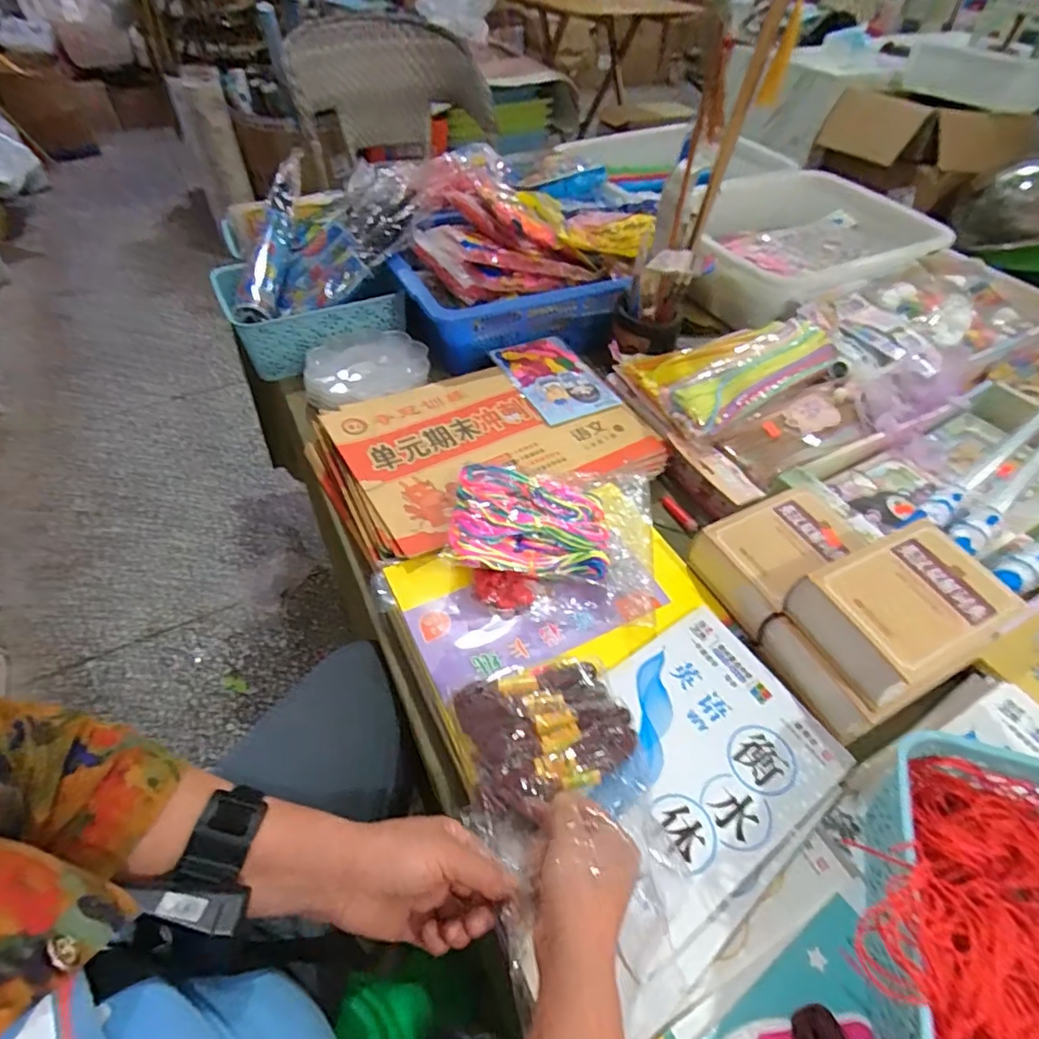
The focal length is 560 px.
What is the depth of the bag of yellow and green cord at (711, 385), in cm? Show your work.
Edge pixels: (624, 379), (830, 329)
True size ≈ 30.2 cm
Size in pixels = √((830 − 624)² + (379 − 329)²) = 212 px
Depth = focal length × true size / size in pixels = 560 × 30.2 / 212 = 79.8 cm
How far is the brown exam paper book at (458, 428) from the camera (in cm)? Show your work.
Edge pixels: (344, 507), (638, 417)
True size ≈ 39.8 cm
Size in pixels = √((638 − 344)² + (507 − 417)²) = 307 px
Depth = focal length × true size / size in pixels = 560 × 39.8 / 307 = 72.6 cm
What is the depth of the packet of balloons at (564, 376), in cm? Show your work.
Edge pixels: (492, 354), (621, 403)
True size ≈ 20.2 cm
Size in pixels = √((621 − 492)² + (403 − 354)²) = 138 px
Depth = focal length × true size / size in pixels = 560 × 20.2 / 138 = 82.0 cm
